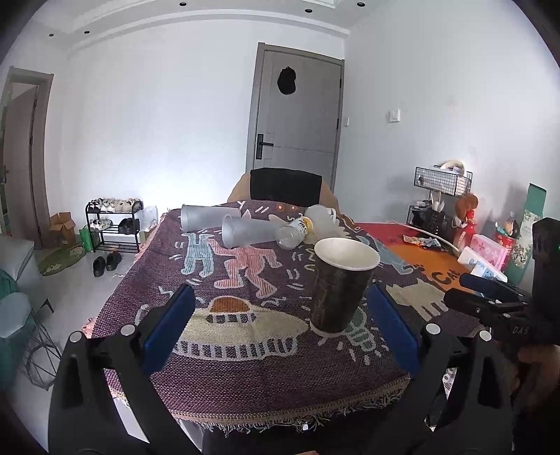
Operator: Which one is closer up, the spot at pixel (x=192, y=275) or the patterned cloth at (x=245, y=368)?
A) the spot at pixel (x=192, y=275) B) the patterned cloth at (x=245, y=368)
Robot: B)
Operator: Do you think the spot at pixel (x=218, y=254) or the spot at pixel (x=202, y=86) is closer to the camera?
A) the spot at pixel (x=218, y=254) B) the spot at pixel (x=202, y=86)
Robot: A)
Operator: between the spot at pixel (x=298, y=166) and the spot at pixel (x=382, y=232) which is further from camera
A) the spot at pixel (x=382, y=232) B) the spot at pixel (x=298, y=166)
Robot: B)
Operator: Tell me how far into the scene the spot at pixel (x=191, y=110) sits, measured from the camera.
A) 76.4 cm B) 163.5 cm
Robot: B)
Operator: i need the depth for the spot at pixel (x=144, y=184)
A) 83.3 cm B) 175.7 cm C) 370.9 cm
Robot: B)
